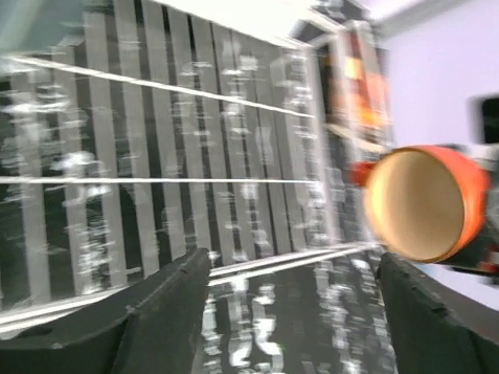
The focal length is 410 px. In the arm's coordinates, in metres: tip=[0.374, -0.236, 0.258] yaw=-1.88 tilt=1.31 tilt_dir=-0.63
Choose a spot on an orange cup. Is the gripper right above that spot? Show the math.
Orange cup: pixel (426, 192)
Where the gripper would land: (46, 292)
Error right in the picture ≈ 0.093 m
Error up in the picture ≈ 0.048 m
Picture right, in the arm's axes = (cos(yaw), sin(yaw)) = (cos(-1.88), sin(-1.88)) = (-0.304, -0.953)
Picture up, in the arm's axes = (-sin(yaw), cos(yaw)) = (0.953, -0.304)
Move = error right × picture right + error up × picture up = 0.093 × (-0.304, -0.953) + 0.048 × (0.953, -0.304) = (0.017, -0.103) m
New position = tip + move = (0.374, -0.236) + (0.017, -0.103) = (0.391, -0.339) m
Distance to move = √(0.017² + (-0.103)²) = 0.104 m
Lined up (within 0.02 m)? 0.104 ≥ 0.02, so no
